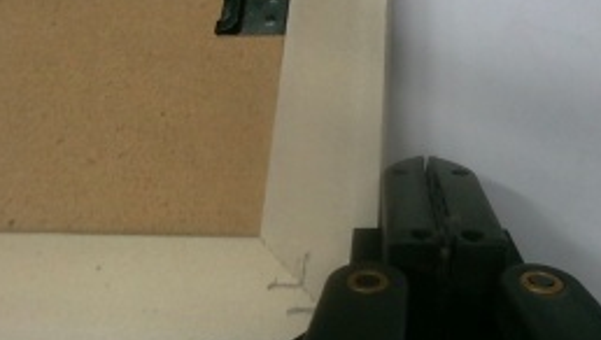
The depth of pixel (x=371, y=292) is 3 inches.
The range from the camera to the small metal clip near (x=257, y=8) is 6 inches.
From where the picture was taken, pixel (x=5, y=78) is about 7 inches away.
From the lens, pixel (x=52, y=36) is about 7 inches away.
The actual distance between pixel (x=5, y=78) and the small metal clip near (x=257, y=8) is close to 3 inches.
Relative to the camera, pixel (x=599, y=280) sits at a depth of 4 inches.
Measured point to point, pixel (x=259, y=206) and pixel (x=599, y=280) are 3 inches apart.
